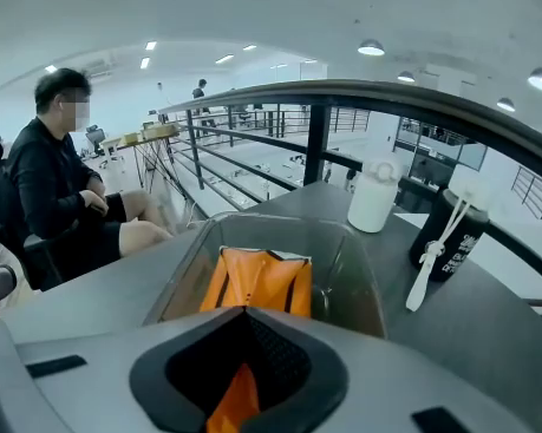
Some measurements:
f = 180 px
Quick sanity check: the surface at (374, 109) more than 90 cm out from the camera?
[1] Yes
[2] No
2
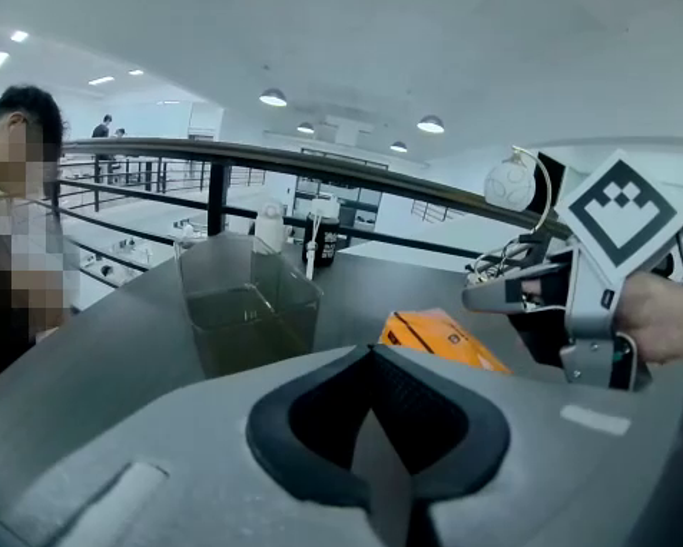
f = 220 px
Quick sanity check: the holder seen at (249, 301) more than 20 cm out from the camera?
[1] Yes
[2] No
1
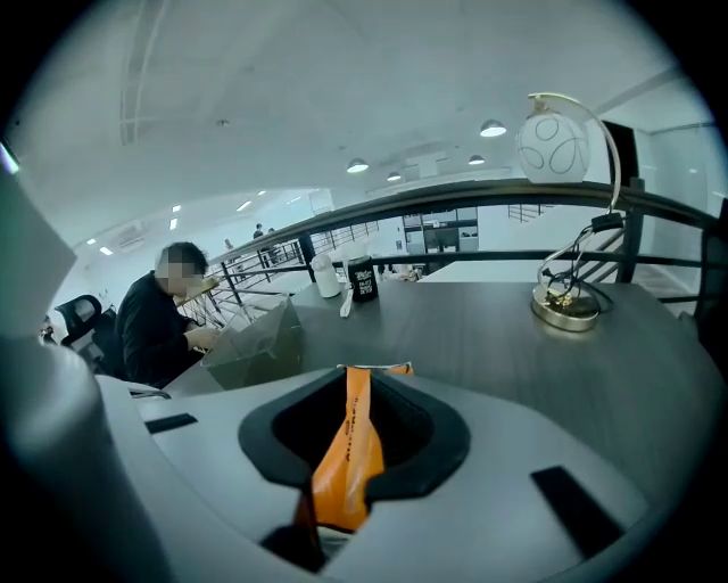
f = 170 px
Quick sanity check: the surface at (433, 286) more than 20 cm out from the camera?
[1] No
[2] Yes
2
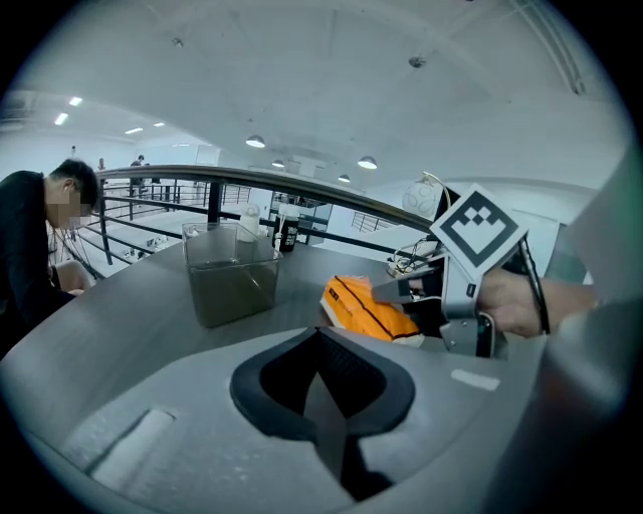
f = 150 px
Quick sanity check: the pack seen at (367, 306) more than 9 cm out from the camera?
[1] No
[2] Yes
2
